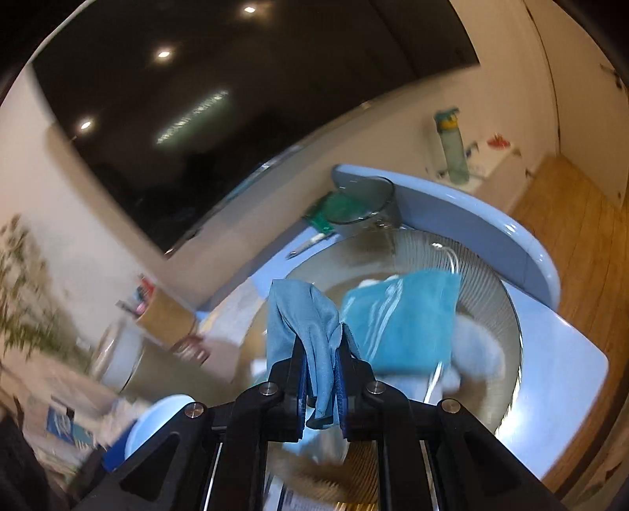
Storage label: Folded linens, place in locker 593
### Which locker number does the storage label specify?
Locker 593

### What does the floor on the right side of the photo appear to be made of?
Wood or wood-look planks

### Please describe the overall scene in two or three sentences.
A black two-fingered gripper holds a piece of blue fabric above a large, round, translucent container with more blue and white soft items in it. The container rests on a glossy pale blue surface, with a glass, a jar and other household items nearby. A large dark screen is mounted on the wall behind, and a wooden floor is visible to the right.

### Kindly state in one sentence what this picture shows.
The picture shows a black gripper holding a blue cloth over a large round container of soft items in an indoor room.

### For this image, determine the depth of pixel (412, 212). In cm, please.
It's 32.4 centimeters away.

### What distance separates pixel (354, 375) from the camera? In cm, please.
About 7.9 centimeters.

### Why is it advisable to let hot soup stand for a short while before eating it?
Letting it stand allows it to cool, which reduces the risk of burning one's mouth.

